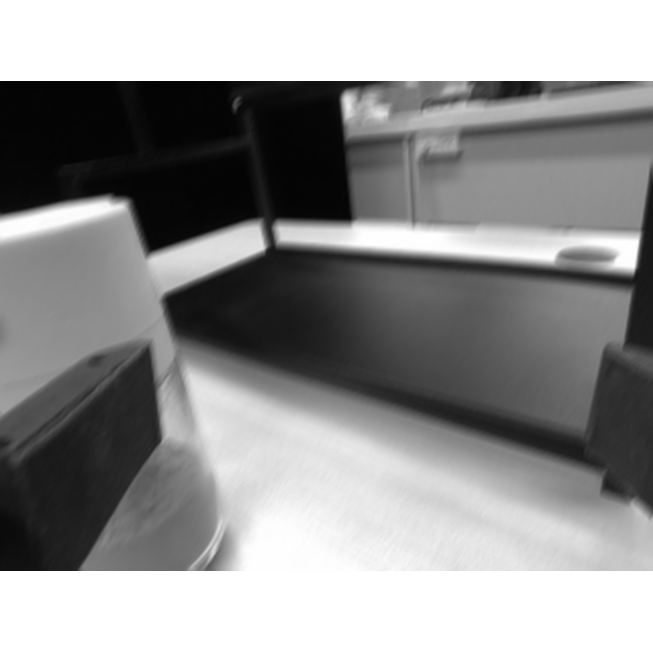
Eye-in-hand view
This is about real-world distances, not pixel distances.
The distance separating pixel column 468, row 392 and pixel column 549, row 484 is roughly 5.9 cm.
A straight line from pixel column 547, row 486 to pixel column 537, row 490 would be 0.5 cm long.
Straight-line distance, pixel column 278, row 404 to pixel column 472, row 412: 10.9 cm.
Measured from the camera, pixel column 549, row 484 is 18.0 cm away.
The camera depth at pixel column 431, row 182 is 136.3 cm.
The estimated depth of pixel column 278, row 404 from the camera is 26.0 cm.
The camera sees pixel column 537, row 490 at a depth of 17.8 cm.
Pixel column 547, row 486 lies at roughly 17.9 cm from the camera.
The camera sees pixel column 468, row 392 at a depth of 22.7 cm.
